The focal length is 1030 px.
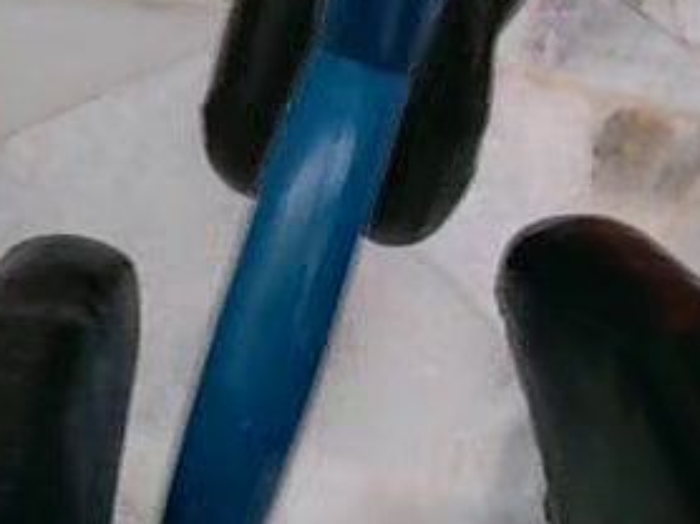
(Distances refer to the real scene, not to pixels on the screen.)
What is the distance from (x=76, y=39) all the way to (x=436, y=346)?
45.1cm

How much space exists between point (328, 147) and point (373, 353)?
0.759m

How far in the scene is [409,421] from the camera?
816 millimetres

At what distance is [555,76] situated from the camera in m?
0.929

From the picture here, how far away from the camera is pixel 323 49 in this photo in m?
0.083

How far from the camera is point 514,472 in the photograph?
798mm

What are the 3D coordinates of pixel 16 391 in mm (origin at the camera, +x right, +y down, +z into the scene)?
(-24, 9, 71)

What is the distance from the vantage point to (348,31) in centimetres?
8.1

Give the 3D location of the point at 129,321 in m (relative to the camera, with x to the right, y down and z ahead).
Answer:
(-0.021, 0.006, 0.095)

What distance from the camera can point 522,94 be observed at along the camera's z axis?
92.3 centimetres

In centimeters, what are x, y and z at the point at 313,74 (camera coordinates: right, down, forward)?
(-0.3, -1.5, 8.3)

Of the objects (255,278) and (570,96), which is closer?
(255,278)

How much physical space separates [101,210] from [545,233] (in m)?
0.827

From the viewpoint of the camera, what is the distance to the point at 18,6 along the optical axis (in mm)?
978

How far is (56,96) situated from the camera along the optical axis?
938 mm

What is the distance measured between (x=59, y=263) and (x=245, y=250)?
1.7 cm

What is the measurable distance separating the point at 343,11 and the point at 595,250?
0.035 meters

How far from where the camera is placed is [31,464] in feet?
0.216

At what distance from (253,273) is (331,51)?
0.019 m
